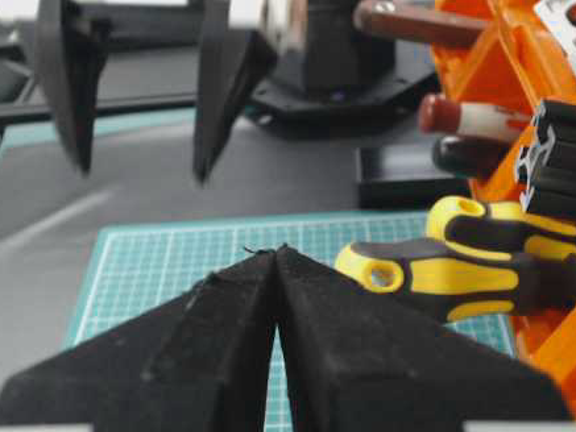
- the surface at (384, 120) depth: 70.2 centimeters
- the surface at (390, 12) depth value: 46.2 centimeters
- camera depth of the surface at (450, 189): 60.4 centimeters
